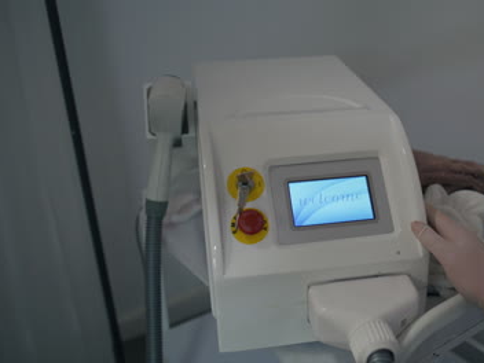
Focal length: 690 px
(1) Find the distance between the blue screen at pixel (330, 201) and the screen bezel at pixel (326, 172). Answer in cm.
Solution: I get 4.0 cm.
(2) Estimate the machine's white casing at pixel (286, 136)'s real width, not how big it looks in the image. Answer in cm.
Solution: About 28.9 cm across.
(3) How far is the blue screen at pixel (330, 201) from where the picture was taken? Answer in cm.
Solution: It's about 91.9 cm away.
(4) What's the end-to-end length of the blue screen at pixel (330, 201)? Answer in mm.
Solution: 106 mm or so.
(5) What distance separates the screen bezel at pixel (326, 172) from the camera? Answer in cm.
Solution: The screen bezel at pixel (326, 172) sits about 93.0 cm away.
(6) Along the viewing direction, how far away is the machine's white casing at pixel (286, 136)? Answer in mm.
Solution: It's 933 mm away.
